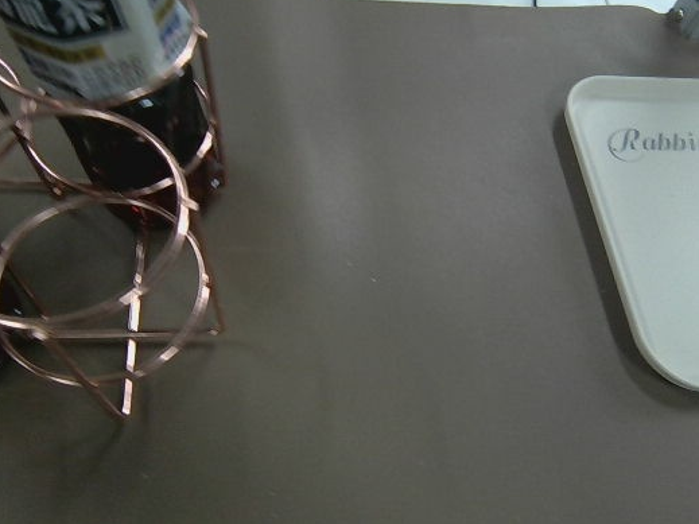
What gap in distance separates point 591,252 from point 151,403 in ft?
0.862

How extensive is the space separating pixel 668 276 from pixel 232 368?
0.852 ft

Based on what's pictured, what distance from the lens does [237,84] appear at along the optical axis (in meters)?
0.406

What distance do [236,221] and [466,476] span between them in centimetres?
18.5

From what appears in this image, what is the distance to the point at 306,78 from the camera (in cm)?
41.3

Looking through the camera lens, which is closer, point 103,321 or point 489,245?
point 103,321

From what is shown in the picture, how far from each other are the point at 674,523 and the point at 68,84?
1.105 ft

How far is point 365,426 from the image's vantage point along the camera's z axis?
1.016 feet

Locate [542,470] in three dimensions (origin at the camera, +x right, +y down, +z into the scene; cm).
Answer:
(9.7, 10.5, 30.8)

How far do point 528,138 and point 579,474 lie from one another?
0.216 meters

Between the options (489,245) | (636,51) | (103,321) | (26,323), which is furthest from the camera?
(636,51)

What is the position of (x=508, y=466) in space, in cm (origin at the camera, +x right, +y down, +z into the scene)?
(8.0, 10.3, 30.7)

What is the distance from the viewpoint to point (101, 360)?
1.025ft

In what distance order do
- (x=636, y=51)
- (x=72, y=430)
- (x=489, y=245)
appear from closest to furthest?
1. (x=72, y=430)
2. (x=489, y=245)
3. (x=636, y=51)

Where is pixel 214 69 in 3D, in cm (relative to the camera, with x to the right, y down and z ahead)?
(-8.6, -12.3, 40.9)

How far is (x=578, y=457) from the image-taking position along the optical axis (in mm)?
313

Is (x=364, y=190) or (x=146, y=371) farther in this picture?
(x=364, y=190)

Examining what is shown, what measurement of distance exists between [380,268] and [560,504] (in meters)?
0.154

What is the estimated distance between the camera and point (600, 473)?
310 millimetres

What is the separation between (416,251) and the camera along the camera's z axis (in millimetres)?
361

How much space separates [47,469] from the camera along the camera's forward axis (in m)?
0.286

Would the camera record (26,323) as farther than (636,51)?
No

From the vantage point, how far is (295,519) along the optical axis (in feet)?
0.938
